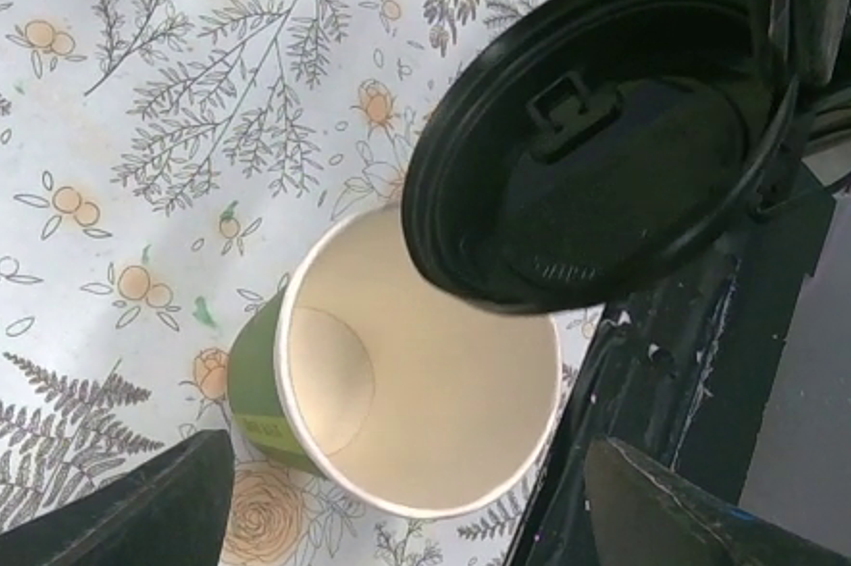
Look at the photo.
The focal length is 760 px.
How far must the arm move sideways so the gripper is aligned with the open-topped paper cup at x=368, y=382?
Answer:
0.019 metres to the left
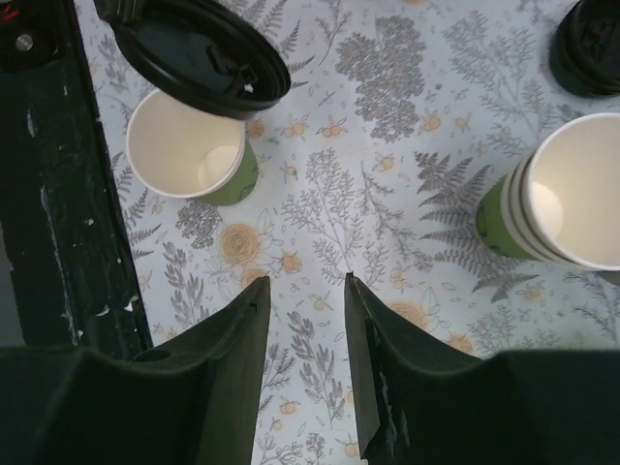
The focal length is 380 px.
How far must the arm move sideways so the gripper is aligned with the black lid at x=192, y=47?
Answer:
0.058 metres to the left
